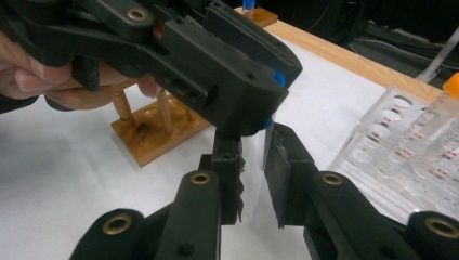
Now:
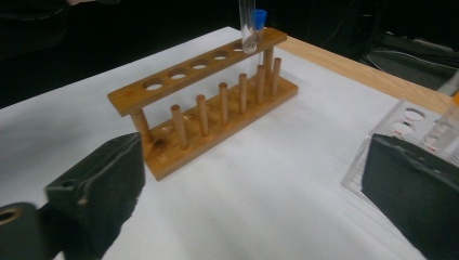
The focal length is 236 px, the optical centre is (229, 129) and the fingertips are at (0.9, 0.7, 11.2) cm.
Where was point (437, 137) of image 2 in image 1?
[424, 124]
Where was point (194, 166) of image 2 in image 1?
[180, 151]
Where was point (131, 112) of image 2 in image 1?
[111, 93]
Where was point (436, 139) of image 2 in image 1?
[423, 126]
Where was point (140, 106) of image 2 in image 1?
[121, 87]
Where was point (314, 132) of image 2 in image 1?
[302, 118]
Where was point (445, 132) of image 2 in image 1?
[431, 120]
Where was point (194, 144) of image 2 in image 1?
[179, 129]
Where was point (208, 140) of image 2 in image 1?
[194, 124]
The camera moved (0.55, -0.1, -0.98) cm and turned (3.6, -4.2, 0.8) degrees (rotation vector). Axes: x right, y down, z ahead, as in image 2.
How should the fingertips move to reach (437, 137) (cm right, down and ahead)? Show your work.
In image 1: (424, 124)
Lens distortion: small
With the camera's turn undone = (424, 124) rotated by (-3.6, 4.2, -0.8) degrees = (455, 136)
Parallax in x = 455 − 437 = 18 px
Pixels from centre = 455 − 229 = 226 px
Depth = (focal length × move right − pixels from centre × move ahead) / parallax = (236 × 0.55 − 226 × (-0.98)) / 18 = (129.8 − (-221.48)) / 18 = 351.28 / 18 = 19.5 cm
Right of the camera ≈ 17.4 cm
Down from the camera ≈ 0.6 cm
Offset = (right, down, depth) − fingertips = (17.4, 0.6, 19.5) − (0.9, 0.7, 11.2) = (16.5, -0.1, 8.3) cm
Between the fingers? no
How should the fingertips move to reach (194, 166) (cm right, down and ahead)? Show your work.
In image 1: (180, 151)
Lens distortion: small
With the camera's turn undone = (180, 151) rotated by (-3.6, 4.2, -0.8) degrees = (198, 166)
Parallax in x = 198 − 194 = 4 px, too small to triangulate
Depth ≈ 27.5 cm
Right of the camera = (x − centre x) × depth / focal length = (194 − 229) × 27.5 / 236 = -4.1 cm
Down from the camera = (y − centre y) × depth / focal length = (166 − 129) × 27.5 / 236 = 4.3 cm
Offset = (right, down, depth) − fingertips = (-4.1, 4.3, 27.5) − (0.9, 0.7, 11.2) = (-5.0, 3.6, 16.3) cm
Between the fingers? no
